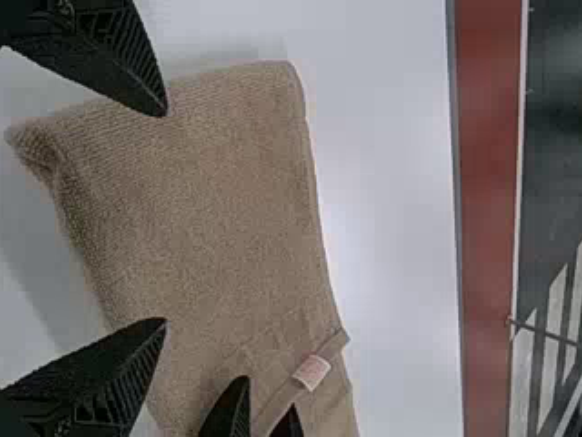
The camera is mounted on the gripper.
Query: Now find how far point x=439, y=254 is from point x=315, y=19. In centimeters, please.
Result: 33.3 cm
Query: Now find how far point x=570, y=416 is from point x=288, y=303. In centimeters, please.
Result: 717.6 cm
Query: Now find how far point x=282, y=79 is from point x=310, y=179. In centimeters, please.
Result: 7.7 cm
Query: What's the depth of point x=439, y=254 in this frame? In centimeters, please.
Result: 50.4 cm
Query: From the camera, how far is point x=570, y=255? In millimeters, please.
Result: 3986 mm
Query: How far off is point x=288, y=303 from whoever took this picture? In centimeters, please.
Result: 32.2 cm
